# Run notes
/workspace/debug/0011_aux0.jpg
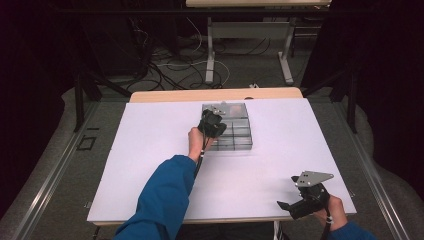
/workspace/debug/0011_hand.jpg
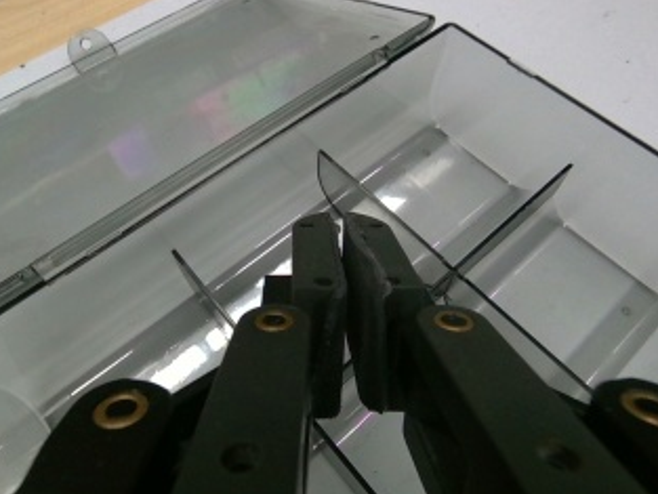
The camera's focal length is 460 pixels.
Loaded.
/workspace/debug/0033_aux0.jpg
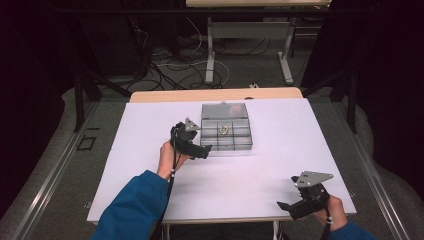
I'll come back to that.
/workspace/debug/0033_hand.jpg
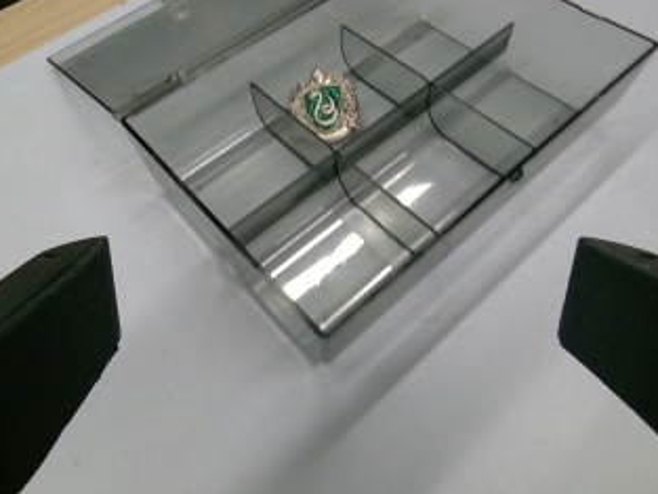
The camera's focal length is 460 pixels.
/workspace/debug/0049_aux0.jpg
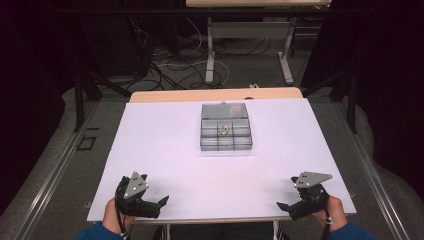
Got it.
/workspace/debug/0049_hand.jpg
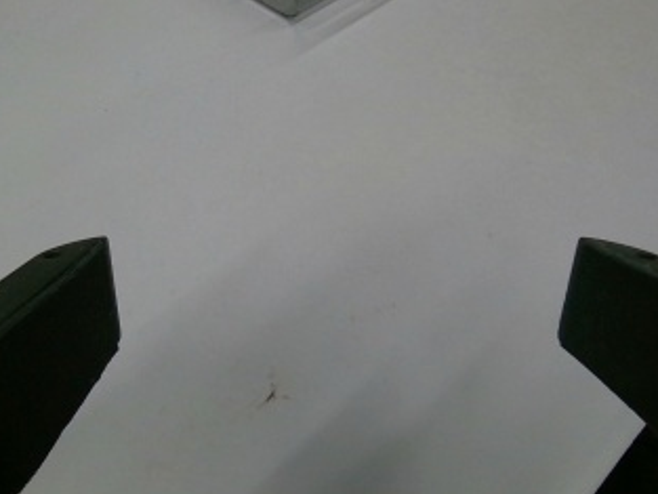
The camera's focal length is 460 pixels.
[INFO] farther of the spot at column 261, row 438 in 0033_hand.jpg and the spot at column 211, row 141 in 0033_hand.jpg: the spot at column 211, row 141 in 0033_hand.jpg
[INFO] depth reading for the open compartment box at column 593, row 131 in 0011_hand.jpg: 5.6 inches
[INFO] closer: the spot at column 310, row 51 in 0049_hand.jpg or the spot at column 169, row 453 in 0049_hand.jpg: the spot at column 169, row 453 in 0049_hand.jpg
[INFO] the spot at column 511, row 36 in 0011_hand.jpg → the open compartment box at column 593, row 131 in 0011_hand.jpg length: 4.2 inches
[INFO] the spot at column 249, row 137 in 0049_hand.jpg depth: 8.6 inches
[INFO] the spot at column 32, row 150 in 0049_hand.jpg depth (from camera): 8.7 inches
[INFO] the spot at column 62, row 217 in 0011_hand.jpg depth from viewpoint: 6.4 inches
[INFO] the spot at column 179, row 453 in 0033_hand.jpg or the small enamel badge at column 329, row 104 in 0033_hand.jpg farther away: the small enamel badge at column 329, row 104 in 0033_hand.jpg
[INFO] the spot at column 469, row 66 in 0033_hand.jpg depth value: 8.8 inches
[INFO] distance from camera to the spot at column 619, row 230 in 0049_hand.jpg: 7.2 inches
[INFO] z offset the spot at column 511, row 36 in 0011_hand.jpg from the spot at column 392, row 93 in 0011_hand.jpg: 2.3 inches
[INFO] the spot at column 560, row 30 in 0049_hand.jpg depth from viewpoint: 9.7 inches
